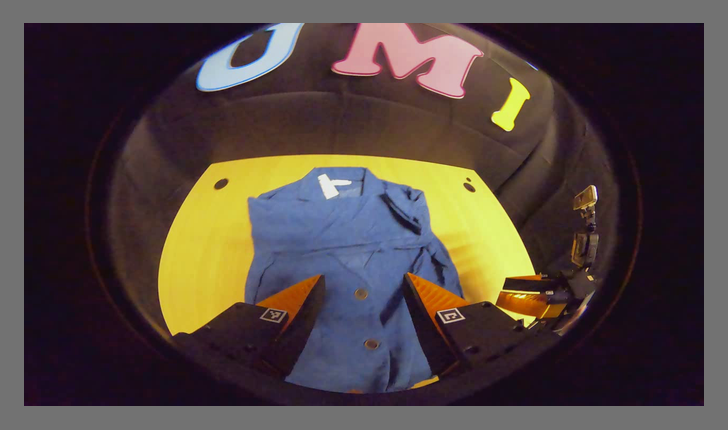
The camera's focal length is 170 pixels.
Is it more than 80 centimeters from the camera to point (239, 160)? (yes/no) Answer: No
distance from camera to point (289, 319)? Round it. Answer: 7 centimeters
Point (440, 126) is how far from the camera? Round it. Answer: 38 centimeters
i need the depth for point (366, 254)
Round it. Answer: 28 centimeters
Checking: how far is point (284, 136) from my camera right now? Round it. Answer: 36 centimeters
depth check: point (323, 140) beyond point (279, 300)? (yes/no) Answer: Yes
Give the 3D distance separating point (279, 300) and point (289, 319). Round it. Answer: 3 centimeters
